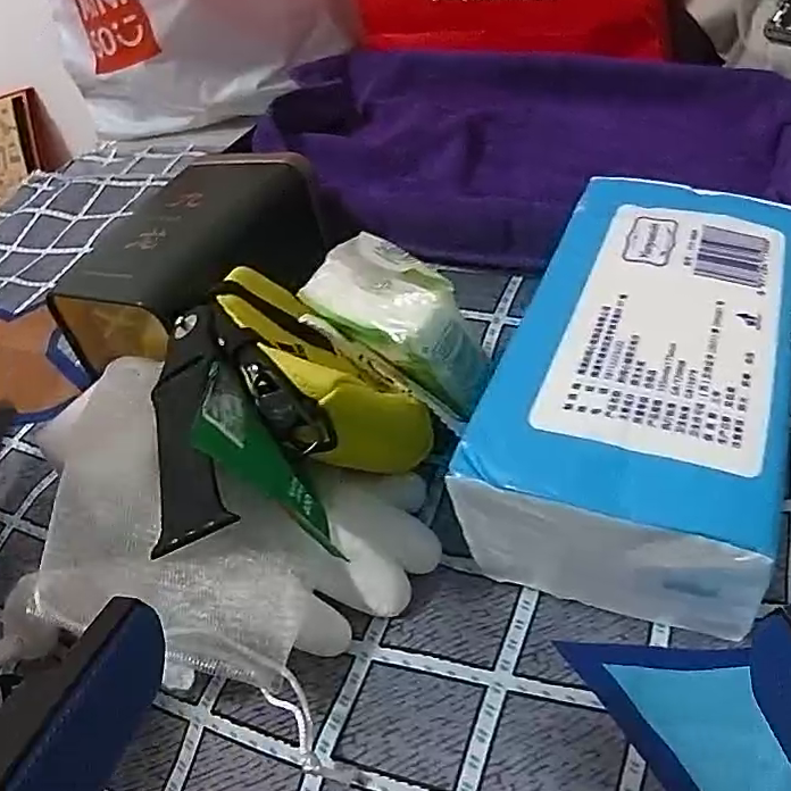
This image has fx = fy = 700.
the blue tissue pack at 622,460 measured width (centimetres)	8.6
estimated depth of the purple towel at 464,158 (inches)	15.6
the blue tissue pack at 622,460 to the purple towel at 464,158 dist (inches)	10.8
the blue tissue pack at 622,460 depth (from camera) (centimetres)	17.6
